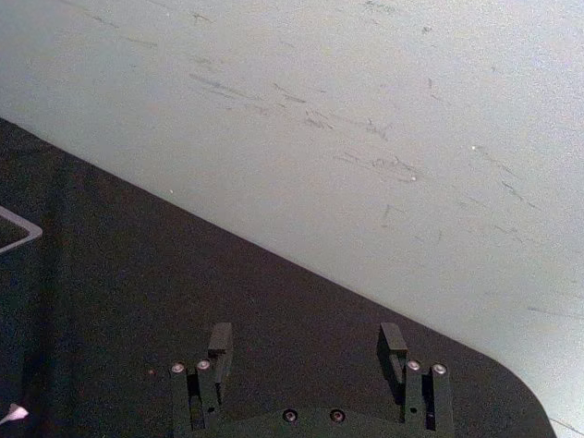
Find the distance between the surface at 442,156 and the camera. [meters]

0.37 m

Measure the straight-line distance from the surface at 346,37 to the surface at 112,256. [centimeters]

31 cm

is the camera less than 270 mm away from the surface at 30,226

yes

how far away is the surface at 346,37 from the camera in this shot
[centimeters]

35 cm

